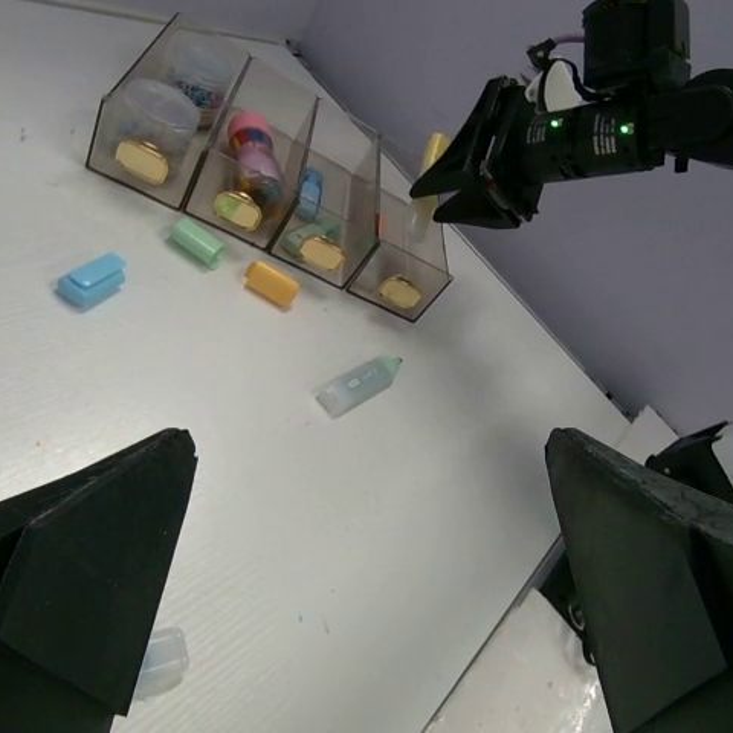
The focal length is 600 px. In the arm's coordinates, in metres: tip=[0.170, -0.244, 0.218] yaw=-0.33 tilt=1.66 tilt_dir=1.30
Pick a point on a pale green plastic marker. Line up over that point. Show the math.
Pale green plastic marker: pixel (373, 377)
Where the gripper would land: (144, 687)
Error right in the image ≈ 0.112 m
Error up in the image ≈ 0.253 m
Image right, in the arm's axes = (cos(yaw), sin(yaw)) = (cos(-0.33), sin(-0.33)) = (0.946, -0.324)
Image up, in the arm's axes = (-sin(yaw), cos(yaw)) = (0.324, 0.946)
Move = error right × image right + error up × image up = 0.112 × (0.946, -0.324) + 0.253 × (0.324, 0.946) = (0.188, 0.203) m
New position = tip + move = (0.170, -0.244) + (0.188, 0.203) = (0.358, -0.041) m
Distance to move = √(0.188² + 0.203²) = 0.277 m
Lined up before moving (within 0.02 m)? 0.277 ≥ 0.02, so no
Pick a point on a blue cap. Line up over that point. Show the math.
Blue cap: pixel (90, 283)
Where the gripper would land: (144, 687)
Error right in the image ≈ -0.103 m
Error up in the image ≈ 0.217 m
Image right, in the arm's axes = (cos(yaw), sin(yaw)) = (cos(-0.33), sin(-0.33)) = (0.946, -0.324)
Image up, in the arm's axes = (-sin(yaw), cos(yaw)) = (0.324, 0.946)
Move = error right × image right + error up × image up = -0.103 × (0.946, -0.324) + 0.217 × (0.324, 0.946) = (-0.027, 0.239) m
New position = tip + move = (0.170, -0.244) + (-0.027, 0.239) = (0.143, -0.005) m
Distance to move = √((-0.027)² + 0.239²) = 0.241 m
Lined up before moving (within 0.02 m)? 0.241 ≥ 0.02, so no
